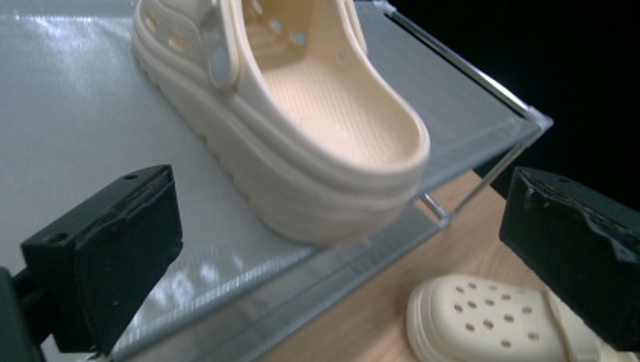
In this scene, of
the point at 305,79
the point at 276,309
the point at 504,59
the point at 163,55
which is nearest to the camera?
the point at 163,55

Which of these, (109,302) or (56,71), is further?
(56,71)

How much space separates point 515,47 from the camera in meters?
0.460

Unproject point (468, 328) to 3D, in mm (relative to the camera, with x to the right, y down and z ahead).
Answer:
(142, 141, 311)

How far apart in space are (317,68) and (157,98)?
4.11 inches

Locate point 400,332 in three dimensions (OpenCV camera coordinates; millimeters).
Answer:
(88, 165, 355)

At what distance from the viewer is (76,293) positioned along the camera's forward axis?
0.056 m

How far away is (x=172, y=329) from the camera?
4.72 inches

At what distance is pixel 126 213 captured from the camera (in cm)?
6.6

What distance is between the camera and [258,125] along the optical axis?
0.146 metres

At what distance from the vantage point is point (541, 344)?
11.33 inches

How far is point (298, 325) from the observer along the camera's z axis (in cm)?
32.6

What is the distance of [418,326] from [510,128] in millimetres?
221

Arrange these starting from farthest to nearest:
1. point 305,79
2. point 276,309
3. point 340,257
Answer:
point 340,257 → point 276,309 → point 305,79

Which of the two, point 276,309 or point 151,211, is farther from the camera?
point 276,309

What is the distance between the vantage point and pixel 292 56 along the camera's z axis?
0.232 meters

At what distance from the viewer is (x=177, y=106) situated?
19.8 centimetres

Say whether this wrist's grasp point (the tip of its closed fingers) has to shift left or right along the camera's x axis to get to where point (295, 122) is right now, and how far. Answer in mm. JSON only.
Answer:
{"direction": "left", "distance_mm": 21}

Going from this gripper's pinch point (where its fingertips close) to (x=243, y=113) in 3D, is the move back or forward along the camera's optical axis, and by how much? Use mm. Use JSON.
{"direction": "forward", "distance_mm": 39}

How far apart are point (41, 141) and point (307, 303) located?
264mm

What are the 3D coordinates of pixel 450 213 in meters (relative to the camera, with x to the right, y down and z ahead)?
(0.192, 0.047, 0.482)

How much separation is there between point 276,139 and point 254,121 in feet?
0.051

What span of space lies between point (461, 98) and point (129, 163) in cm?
31.2

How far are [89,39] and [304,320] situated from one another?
297 mm

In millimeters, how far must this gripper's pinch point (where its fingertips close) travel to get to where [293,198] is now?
41

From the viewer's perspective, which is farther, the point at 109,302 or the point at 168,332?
the point at 168,332

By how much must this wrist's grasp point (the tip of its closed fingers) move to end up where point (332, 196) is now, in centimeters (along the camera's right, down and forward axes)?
(-0.4, 0.5, 2.9)
